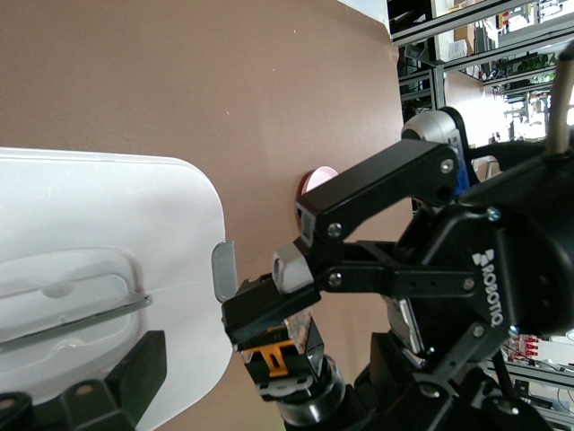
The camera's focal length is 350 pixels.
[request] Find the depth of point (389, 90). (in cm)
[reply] 112.8 cm
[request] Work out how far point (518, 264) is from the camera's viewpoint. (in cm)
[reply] 16.5 cm
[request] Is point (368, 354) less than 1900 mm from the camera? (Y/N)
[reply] Y
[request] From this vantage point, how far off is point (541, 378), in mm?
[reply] 1135 mm
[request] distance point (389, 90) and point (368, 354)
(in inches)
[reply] 32.2 in
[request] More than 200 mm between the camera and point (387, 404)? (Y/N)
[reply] N
